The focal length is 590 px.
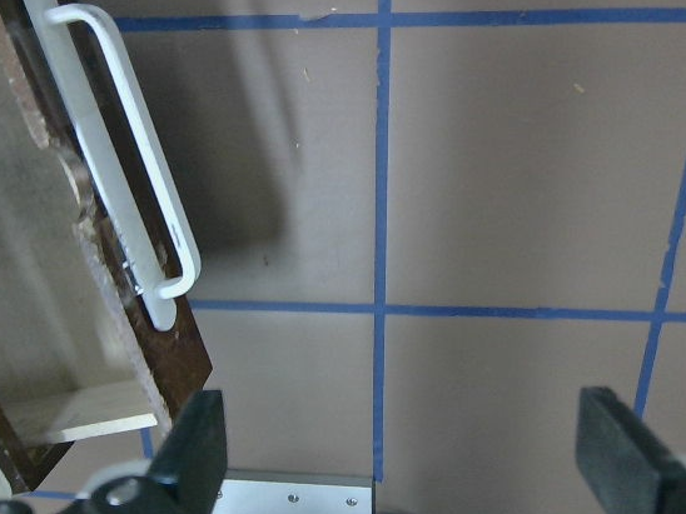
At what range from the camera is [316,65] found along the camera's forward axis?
1.460 feet

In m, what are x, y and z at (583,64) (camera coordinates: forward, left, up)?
(0.421, -0.175, 0.140)

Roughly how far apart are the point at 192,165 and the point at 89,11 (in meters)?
0.196

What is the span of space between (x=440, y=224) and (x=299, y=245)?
121mm

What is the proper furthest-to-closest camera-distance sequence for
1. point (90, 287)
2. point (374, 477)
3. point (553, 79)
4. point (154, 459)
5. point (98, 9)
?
point (374, 477)
point (553, 79)
point (90, 287)
point (98, 9)
point (154, 459)

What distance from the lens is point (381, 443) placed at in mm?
579

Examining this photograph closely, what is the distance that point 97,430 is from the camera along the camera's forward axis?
1.259 ft

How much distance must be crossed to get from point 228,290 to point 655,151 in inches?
14.56

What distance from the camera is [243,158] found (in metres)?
0.481

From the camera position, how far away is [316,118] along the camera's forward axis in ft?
1.512

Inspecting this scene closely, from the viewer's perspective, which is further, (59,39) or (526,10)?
(526,10)

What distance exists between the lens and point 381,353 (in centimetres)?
53.9

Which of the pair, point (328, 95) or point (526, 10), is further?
point (328, 95)

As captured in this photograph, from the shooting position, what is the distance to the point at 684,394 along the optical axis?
1.699 feet

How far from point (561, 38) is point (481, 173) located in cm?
11.2

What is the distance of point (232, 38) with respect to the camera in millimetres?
445

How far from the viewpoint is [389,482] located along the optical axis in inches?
23.52

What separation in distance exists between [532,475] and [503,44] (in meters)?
0.406

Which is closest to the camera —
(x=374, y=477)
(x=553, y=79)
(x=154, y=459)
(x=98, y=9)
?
(x=154, y=459)

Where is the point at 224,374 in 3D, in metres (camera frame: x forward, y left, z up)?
(0.568, 0.114, -0.113)

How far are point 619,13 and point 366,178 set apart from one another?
21.7 centimetres

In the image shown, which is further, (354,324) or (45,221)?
(354,324)

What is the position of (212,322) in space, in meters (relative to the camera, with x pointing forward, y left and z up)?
(0.546, 0.121, -0.060)
